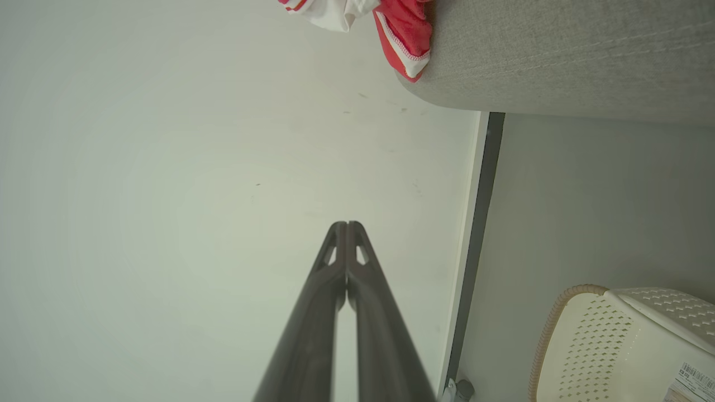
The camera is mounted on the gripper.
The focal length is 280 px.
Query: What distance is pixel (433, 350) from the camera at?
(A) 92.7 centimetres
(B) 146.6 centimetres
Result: A
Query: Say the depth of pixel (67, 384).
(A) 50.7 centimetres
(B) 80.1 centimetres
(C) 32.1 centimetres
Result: B
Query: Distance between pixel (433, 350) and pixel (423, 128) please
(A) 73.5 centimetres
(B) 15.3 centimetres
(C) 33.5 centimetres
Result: A
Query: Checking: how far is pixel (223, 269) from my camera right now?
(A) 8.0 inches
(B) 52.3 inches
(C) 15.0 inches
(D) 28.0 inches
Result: D
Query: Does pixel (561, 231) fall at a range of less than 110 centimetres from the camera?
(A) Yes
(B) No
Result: A
